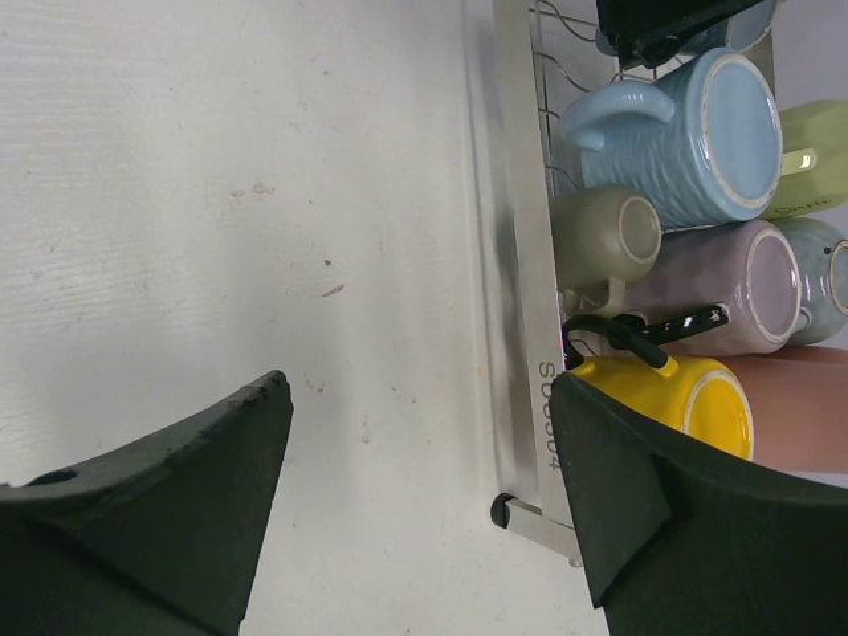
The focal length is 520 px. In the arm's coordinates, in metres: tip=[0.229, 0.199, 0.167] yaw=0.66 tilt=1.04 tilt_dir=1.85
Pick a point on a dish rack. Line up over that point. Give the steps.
Dish rack: at (551, 62)
Going straight down, the gripper lands at: (272, 364)
Offset right in the picture ≈ 0.211 m
Offset up in the picture ≈ 0.229 m
Picture right, in the arm's axes = (cos(yaw), sin(yaw)) = (cos(0.66), sin(0.66)) = (0.790, 0.613)
Picture up, in the arm's axes = (-sin(yaw), cos(yaw)) = (-0.613, 0.790)
Move = offset right × picture right + offset up × picture up = 0.211 × (0.790, 0.613) + 0.229 × (-0.613, 0.790) = (0.026, 0.310) m
Target = tip + move = (0.229, 0.199) + (0.026, 0.310) = (0.255, 0.509) m
Length of the move = √(0.026² + 0.310²) = 0.311 m
Already lined up (within 0.02 m)? 0.311 ≥ 0.02, so no
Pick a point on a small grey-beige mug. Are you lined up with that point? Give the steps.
Small grey-beige mug: at (607, 235)
Going straight down, the gripper lands at: (272, 364)
Offset right in the picture ≈ 0.158 m
Offset up in the picture ≈ 0.071 m
Picture right, in the arm's axes = (cos(yaw), sin(yaw)) = (cos(0.66), sin(0.66)) = (0.790, 0.613)
Picture up, in the arm's axes = (-sin(yaw), cos(yaw)) = (-0.613, 0.790)
Move = offset right × picture right + offset up × picture up = 0.158 × (0.790, 0.613) + 0.071 × (-0.613, 0.790) = (0.081, 0.153) m
Target = tip + move = (0.229, 0.199) + (0.081, 0.153) = (0.310, 0.352) m
Length of the move = √(0.081² + 0.153²) = 0.173 m
Lined up (within 0.02 m)? 0.173 ≥ 0.02, so no
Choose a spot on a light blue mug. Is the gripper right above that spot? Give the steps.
Light blue mug: at (693, 139)
Going straight down, the gripper lands at: (272, 364)
Offset right in the picture ≈ 0.191 m
Offset up in the picture ≈ 0.122 m
Picture right, in the arm's axes = (cos(yaw), sin(yaw)) = (cos(0.66), sin(0.66)) = (0.790, 0.613)
Picture up, in the arm's axes = (-sin(yaw), cos(yaw)) = (-0.613, 0.790)
Move = offset right × picture right + offset up × picture up = 0.191 × (0.790, 0.613) + 0.122 × (-0.613, 0.790) = (0.076, 0.213) m
Target = tip + move = (0.229, 0.199) + (0.076, 0.213) = (0.305, 0.412) m
Length of the move = √(0.076² + 0.213²) = 0.226 m
Lined up (within 0.02 m)? 0.226 ≥ 0.02, so no
